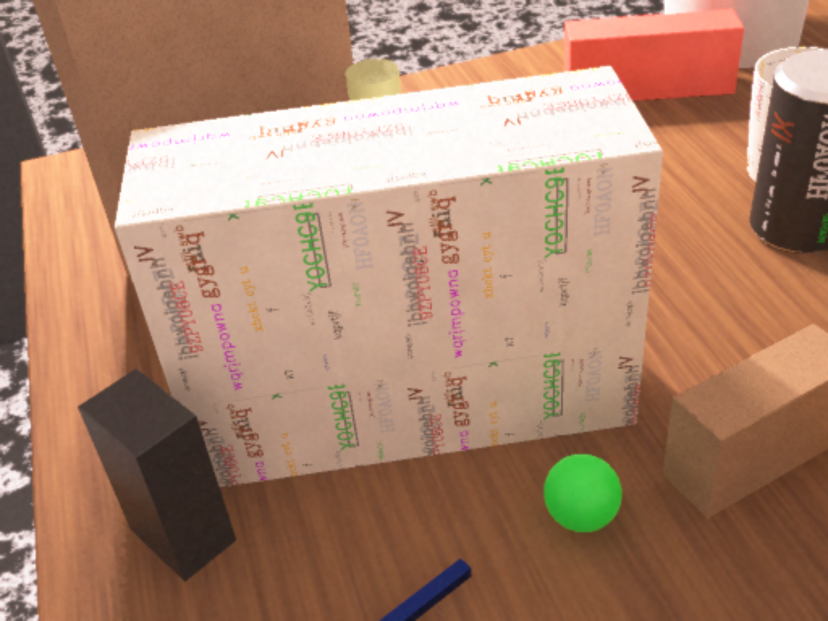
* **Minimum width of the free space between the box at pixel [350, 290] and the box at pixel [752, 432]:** 4 centimeters
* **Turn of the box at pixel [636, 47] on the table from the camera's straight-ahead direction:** 86 degrees
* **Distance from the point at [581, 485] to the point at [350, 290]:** 15 centimeters
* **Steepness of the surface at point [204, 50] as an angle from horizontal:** 90 degrees
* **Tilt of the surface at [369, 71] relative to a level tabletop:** 0 degrees
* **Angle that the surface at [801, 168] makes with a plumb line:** 0 degrees
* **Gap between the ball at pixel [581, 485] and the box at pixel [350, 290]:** 4 centimeters
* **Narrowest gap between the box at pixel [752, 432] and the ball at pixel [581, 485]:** 3 centimeters
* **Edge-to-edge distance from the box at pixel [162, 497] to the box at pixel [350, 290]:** 1 centimeter
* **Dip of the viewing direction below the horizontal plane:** 41 degrees
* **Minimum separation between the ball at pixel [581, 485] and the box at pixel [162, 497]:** 16 centimeters
